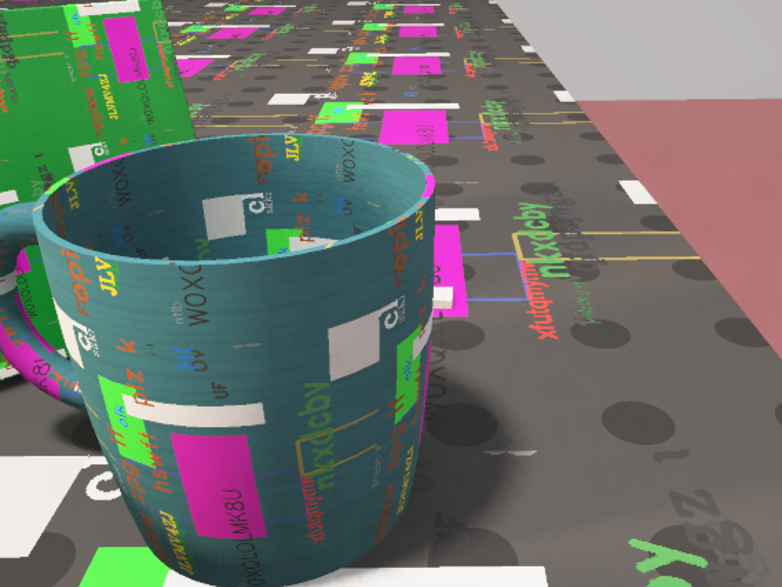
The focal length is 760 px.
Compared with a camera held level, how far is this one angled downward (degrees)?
27 deg.
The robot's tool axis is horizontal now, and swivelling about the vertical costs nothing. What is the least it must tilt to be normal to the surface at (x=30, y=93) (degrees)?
15 deg.
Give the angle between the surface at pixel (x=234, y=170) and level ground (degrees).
90 deg.
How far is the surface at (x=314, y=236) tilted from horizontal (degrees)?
88 deg.
